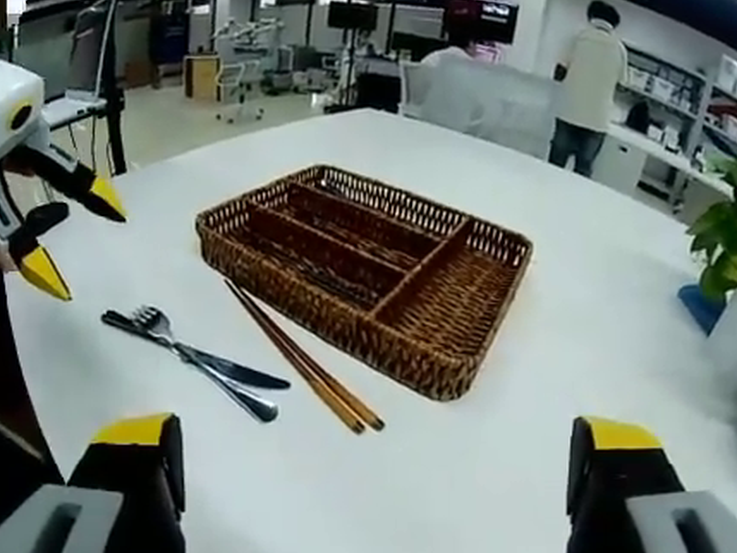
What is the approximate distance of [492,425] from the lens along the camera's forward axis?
27.9 centimetres

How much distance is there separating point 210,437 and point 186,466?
33mm

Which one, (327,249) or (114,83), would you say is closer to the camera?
(327,249)

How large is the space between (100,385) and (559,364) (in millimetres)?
453

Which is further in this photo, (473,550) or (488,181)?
(488,181)

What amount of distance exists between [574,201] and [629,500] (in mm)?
810

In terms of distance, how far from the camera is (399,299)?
344 millimetres

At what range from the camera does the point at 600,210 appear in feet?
2.317

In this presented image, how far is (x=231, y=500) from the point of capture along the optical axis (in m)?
0.207

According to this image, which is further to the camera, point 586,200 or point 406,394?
point 586,200

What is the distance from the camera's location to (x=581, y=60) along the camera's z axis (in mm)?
1520

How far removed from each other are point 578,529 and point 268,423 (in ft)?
0.797

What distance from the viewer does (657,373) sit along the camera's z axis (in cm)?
32.5

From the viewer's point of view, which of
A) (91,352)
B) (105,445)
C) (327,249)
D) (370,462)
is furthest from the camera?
(327,249)

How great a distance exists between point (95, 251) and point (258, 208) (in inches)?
10.04

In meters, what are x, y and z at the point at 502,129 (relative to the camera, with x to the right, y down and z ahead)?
(0.426, -0.464, 1.029)

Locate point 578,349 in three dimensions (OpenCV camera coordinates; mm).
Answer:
(237, 85, 356)

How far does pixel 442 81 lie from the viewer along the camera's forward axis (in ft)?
3.517

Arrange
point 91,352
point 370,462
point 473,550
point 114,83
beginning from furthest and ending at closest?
point 114,83 → point 91,352 → point 370,462 → point 473,550

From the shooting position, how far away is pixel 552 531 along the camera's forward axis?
0.646ft

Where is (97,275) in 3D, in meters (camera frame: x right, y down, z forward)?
(-0.347, 0.003, 0.369)

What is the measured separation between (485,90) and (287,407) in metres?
1.116

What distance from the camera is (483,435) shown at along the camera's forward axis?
27.1cm
